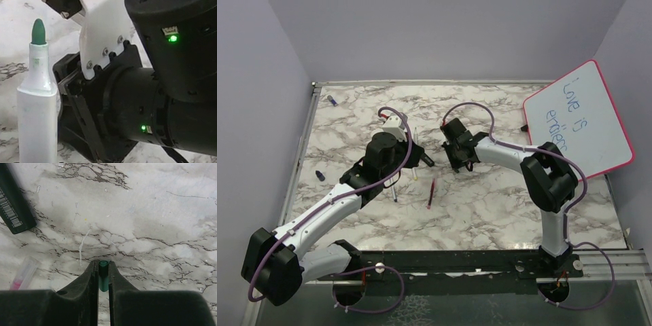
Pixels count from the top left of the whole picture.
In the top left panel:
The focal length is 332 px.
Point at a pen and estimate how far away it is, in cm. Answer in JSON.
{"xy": [38, 125], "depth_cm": 10.2}
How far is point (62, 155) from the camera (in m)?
0.363
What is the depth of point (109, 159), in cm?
27.1
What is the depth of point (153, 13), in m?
0.148
